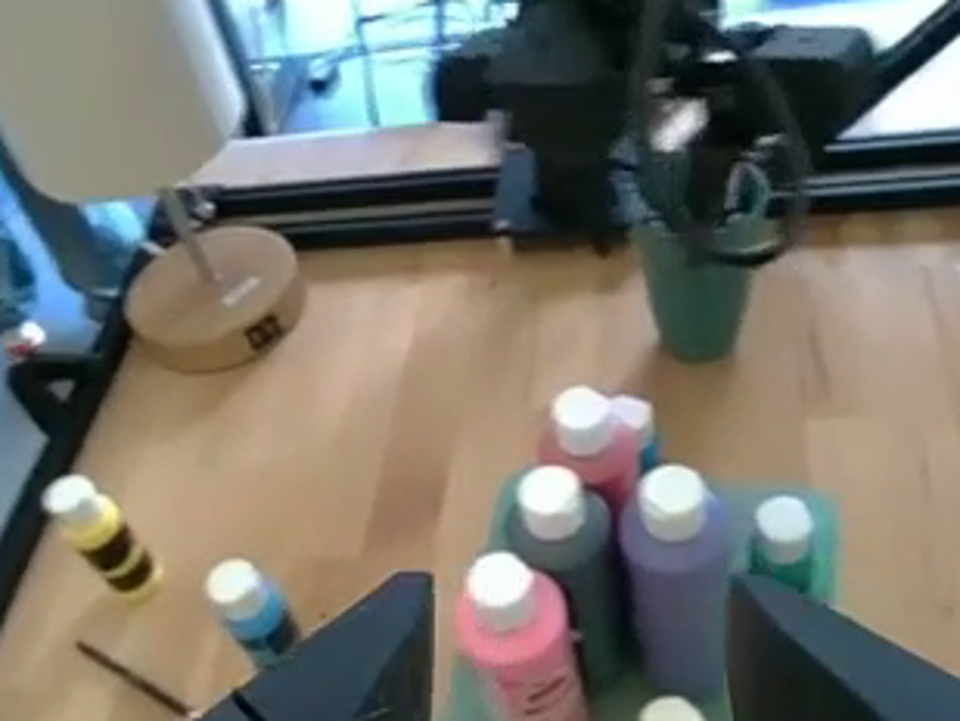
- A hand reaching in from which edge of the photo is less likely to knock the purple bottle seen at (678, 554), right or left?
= left
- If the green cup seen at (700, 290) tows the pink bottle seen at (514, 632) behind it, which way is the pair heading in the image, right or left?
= right
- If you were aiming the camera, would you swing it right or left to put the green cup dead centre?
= right
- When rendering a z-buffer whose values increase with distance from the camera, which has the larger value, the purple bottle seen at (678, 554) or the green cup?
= the green cup
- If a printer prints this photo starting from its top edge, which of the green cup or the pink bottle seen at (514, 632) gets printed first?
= the green cup
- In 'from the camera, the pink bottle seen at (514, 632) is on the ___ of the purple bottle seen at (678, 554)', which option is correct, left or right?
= left
